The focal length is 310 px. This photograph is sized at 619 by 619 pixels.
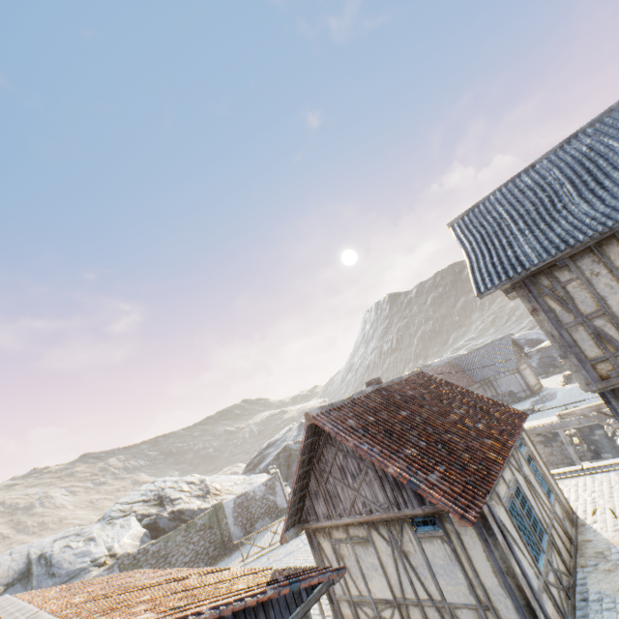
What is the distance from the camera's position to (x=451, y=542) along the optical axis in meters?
6.94

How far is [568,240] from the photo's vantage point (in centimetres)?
696

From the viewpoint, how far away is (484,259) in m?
8.66

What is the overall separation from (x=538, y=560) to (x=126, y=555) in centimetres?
2174

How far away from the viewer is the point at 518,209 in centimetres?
886

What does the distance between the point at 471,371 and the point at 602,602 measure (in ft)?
97.9

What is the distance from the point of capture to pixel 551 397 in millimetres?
26031

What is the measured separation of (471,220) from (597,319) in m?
4.69

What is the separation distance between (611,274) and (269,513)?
89.8 ft

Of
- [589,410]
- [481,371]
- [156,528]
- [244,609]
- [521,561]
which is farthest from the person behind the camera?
[481,371]

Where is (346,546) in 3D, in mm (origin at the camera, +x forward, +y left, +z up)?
(8844, -1064, -6785)

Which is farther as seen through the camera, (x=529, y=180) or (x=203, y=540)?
(x=203, y=540)

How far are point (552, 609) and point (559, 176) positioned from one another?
10090 millimetres

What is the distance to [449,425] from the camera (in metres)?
9.49

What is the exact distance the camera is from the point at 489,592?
6.45 meters

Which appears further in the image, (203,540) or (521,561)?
(203,540)

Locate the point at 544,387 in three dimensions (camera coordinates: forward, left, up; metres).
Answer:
(31.64, -23.98, -7.96)

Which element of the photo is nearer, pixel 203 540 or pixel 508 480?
pixel 508 480

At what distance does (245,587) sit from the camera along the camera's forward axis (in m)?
5.39

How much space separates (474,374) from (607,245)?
100ft

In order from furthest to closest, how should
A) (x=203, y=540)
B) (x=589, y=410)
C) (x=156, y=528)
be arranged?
(x=156, y=528) > (x=203, y=540) > (x=589, y=410)

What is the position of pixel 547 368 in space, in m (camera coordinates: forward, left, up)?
(38.81, -29.90, -7.34)

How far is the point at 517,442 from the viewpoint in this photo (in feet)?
31.9
